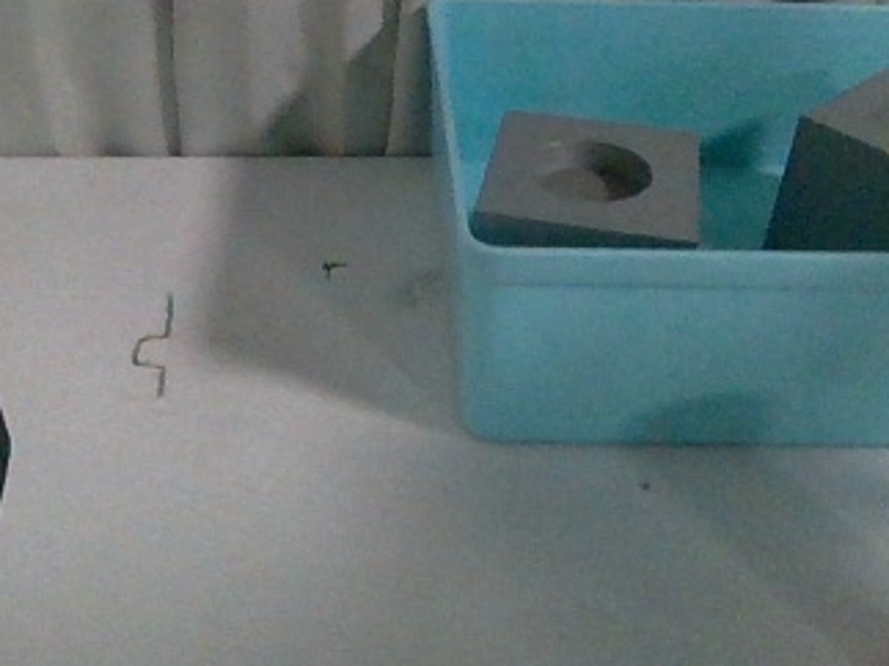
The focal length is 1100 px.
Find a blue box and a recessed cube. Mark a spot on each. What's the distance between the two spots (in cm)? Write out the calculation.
Blue box: pixel (755, 342), depth ≈ 41.8 cm
Recessed cube: pixel (571, 183), depth ≈ 48.5 cm
Gap across the image ≈ 8.2 cm
Depth gap = 48.5 - 41.8 = 6.7 cm
Distance = sqrt(gap across the image^2 + depth gap^2) = sqrt(8.2^2 + 6.7^2) = 10.6 cm
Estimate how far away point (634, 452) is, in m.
0.45
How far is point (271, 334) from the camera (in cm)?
51.3
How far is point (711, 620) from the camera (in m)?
0.39
